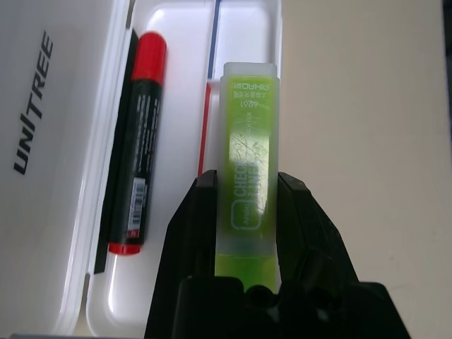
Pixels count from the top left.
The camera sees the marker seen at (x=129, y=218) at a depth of 13.7 cm.
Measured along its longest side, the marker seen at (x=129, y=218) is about 12.3 cm.
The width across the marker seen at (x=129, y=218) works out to 1.6 cm.
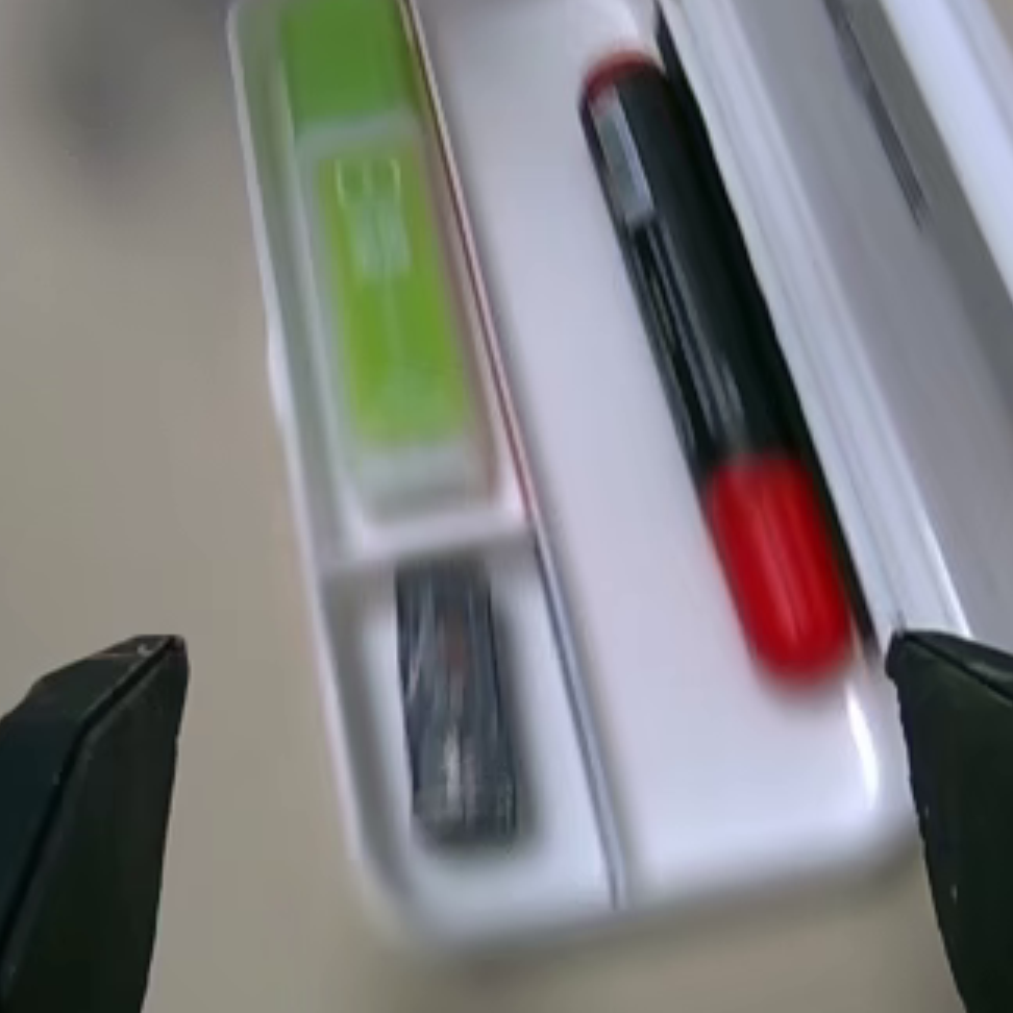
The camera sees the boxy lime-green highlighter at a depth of 21.6 cm.
